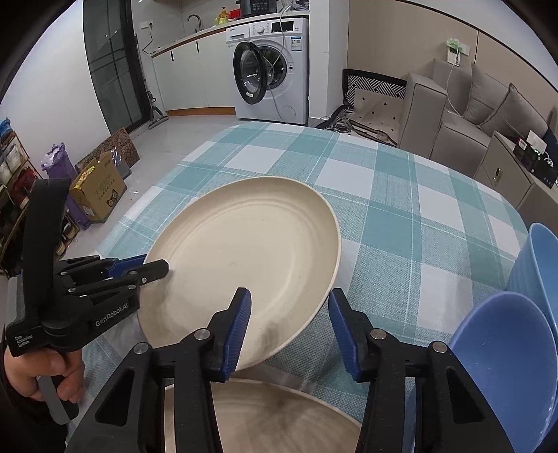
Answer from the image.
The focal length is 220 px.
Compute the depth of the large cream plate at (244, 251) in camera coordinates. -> ~0.193 metres
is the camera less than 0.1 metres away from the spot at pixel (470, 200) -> no
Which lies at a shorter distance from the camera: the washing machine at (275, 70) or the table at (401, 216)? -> the table
